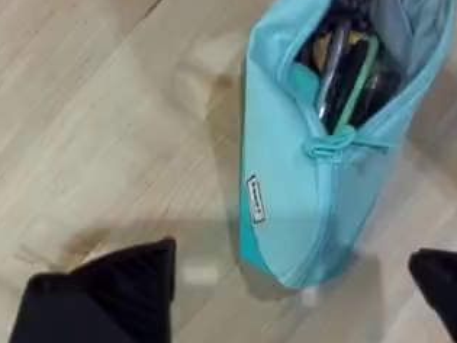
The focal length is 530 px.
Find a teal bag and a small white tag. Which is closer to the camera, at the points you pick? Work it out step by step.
Teal bag: at (314, 172), depth ≈ 32.4 cm
Small white tag: at (258, 215), depth ≈ 36.6 cm
Compare the depths: 32.4 < 36.6
Closer to the camera: teal bag
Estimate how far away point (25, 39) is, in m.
0.427
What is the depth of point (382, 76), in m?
0.384
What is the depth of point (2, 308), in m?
0.403
